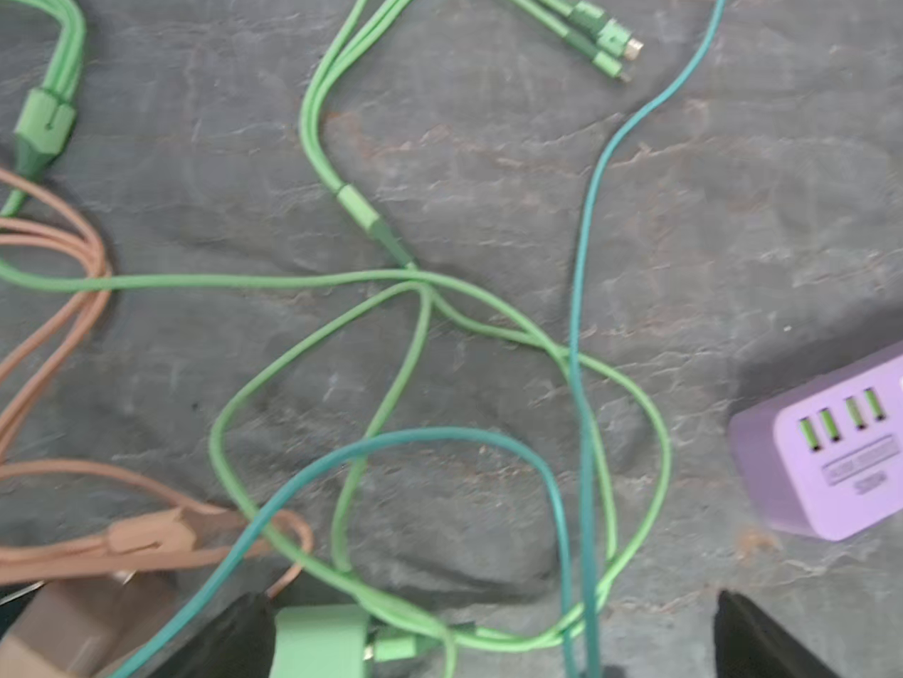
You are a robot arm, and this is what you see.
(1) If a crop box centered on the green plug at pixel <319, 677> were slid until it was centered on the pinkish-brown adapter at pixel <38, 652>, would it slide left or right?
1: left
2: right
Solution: 1: left
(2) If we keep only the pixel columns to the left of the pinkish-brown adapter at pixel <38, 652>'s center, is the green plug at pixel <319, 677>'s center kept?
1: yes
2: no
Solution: 2: no
